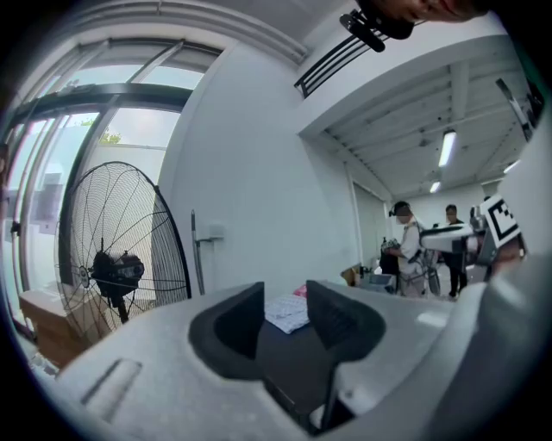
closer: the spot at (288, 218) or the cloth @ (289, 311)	The cloth @ (289, 311).
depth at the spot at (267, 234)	37.5 inches.
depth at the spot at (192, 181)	27.5 inches.
